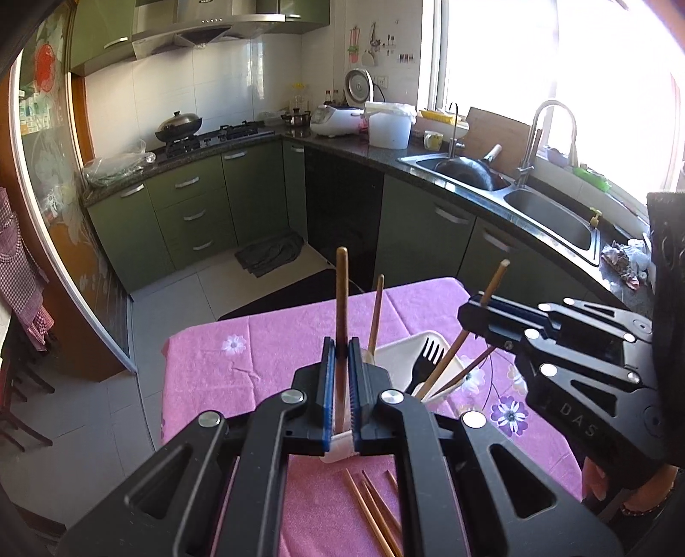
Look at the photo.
The spot at (323, 133) is how far from the camera?
It's about 123.4 centimeters away.
Not the pixel distance, the real one: how far is the spot at (531, 335) from the spot at (473, 303)?
About 4.2 centimeters apart.
Which has the larger depth value, the spot at (531, 335) or the spot at (353, 112)?
The spot at (353, 112) is further.
What's farther from the viewpoint: the spot at (297, 152) or the spot at (473, 303)?
The spot at (297, 152) is further.
What distance is the spot at (422, 256) from the camera at?
About 94.9 centimeters from the camera.
Depth to the spot at (379, 223), please.
Depth: 107.6 centimeters.
